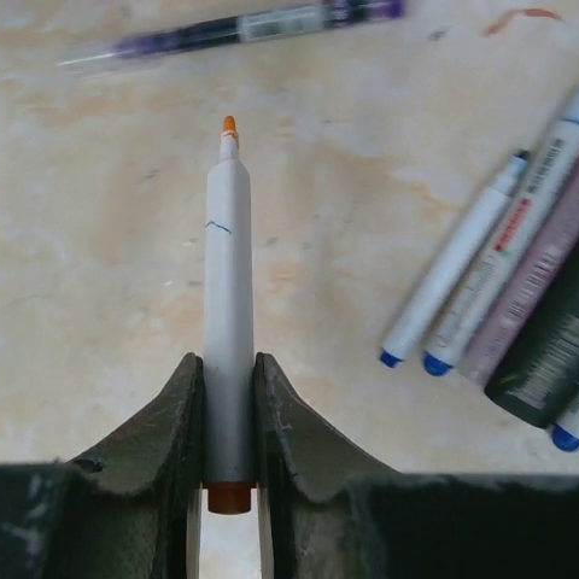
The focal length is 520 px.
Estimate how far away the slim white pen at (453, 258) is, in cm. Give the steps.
Physical size: about 8.8 cm
Opposite edges: (386, 363), (524, 151)
Size in pixels = sqrt((524 - 386)^2 + (363 - 151)^2) = 253 px
Distance from the camera = focal length * physical size / size in pixels = 520 * 8.8 / 253 = 18.1 cm
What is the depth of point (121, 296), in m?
0.234
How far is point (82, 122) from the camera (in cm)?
23.1
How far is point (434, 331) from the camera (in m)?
0.193
